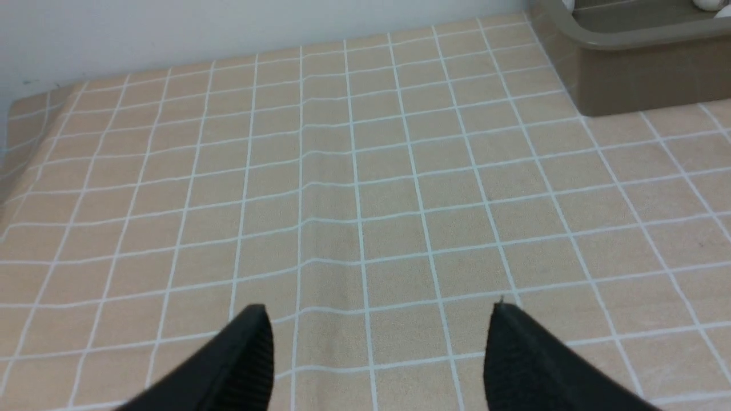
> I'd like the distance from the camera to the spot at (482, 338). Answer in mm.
316 mm
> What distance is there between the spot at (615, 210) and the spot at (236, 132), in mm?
329 mm
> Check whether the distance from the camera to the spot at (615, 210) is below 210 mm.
No
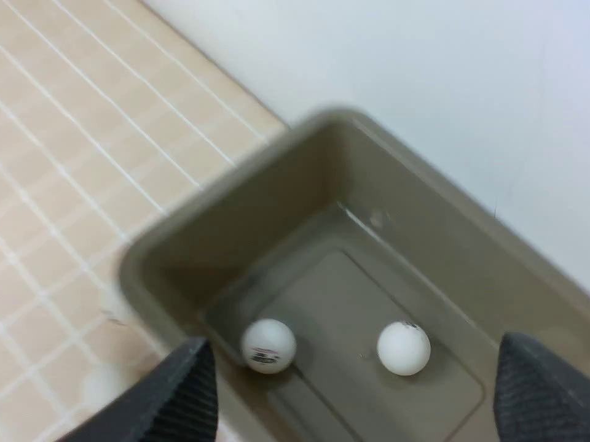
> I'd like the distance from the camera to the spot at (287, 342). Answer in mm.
409 mm
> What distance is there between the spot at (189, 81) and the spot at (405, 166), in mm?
272 mm
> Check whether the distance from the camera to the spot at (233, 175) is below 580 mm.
Yes
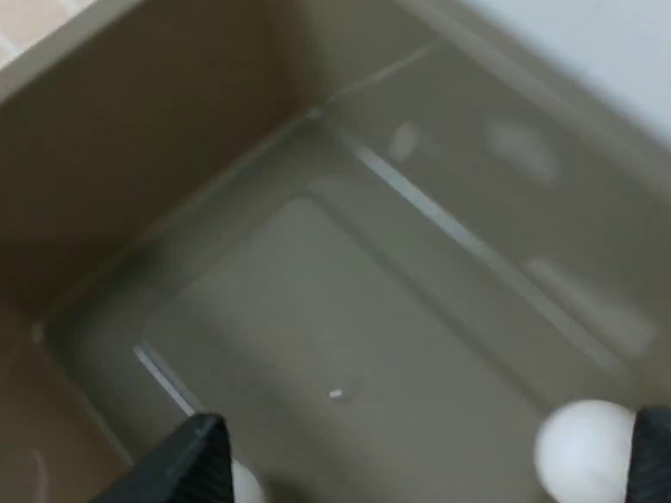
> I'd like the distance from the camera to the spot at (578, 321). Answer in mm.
311 mm
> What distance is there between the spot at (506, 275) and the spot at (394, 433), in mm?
83 mm
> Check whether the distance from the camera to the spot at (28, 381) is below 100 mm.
No
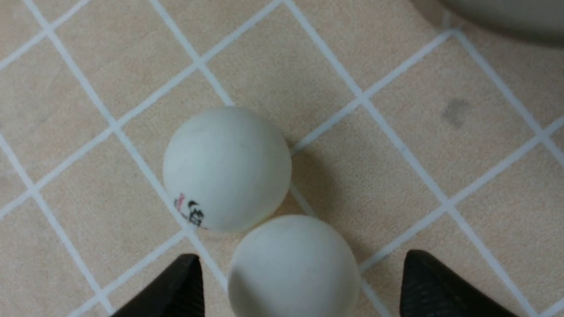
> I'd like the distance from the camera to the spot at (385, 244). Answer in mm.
153 mm
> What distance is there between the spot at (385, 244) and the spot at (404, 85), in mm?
57 mm
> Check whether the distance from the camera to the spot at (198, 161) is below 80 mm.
No
